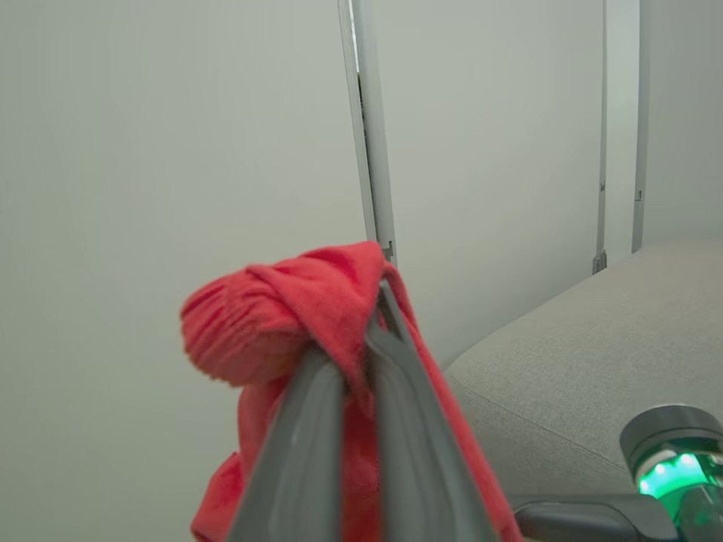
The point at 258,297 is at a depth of 8.2cm.
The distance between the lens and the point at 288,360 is 8.3cm.
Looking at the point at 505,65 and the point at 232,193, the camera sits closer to the point at 232,193.
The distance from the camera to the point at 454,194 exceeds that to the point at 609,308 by 22.1cm.
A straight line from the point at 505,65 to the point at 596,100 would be 53.3cm long.
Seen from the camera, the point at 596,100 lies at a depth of 120.1cm.
